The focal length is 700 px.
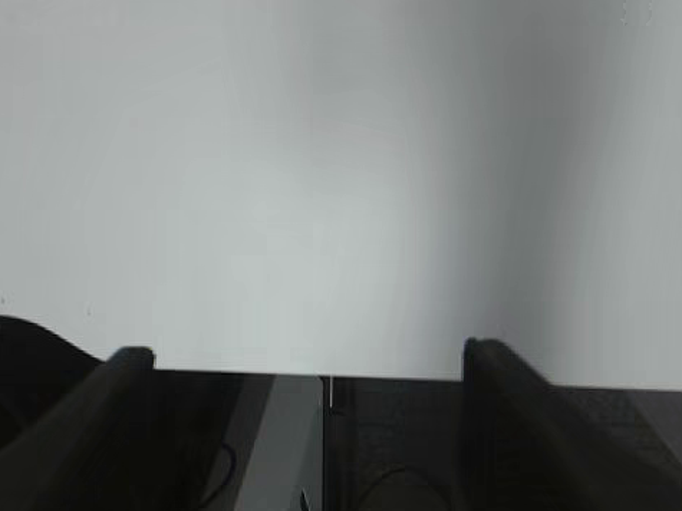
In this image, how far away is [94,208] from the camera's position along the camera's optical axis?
1.019 feet

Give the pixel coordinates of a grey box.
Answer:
(272,485)

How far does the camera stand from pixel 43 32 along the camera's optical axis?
291 millimetres

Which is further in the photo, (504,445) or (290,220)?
(290,220)

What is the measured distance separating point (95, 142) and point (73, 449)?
24.2 cm

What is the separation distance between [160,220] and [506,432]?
239 millimetres

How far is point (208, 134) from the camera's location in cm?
29.8

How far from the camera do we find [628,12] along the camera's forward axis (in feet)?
0.899

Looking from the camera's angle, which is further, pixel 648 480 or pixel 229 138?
pixel 229 138

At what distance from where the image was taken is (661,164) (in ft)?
0.947

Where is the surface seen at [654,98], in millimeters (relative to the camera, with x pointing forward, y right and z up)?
(282, 122, 62)

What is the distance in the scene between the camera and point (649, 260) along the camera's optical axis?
30.0cm

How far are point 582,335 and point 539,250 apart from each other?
1.70 inches

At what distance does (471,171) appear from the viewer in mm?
295

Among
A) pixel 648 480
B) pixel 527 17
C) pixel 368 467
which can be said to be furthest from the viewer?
pixel 368 467

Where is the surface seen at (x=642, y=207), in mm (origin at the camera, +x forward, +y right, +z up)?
(294, 123, 20)

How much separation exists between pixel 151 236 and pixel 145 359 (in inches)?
8.21

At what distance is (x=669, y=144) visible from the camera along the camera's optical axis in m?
0.286
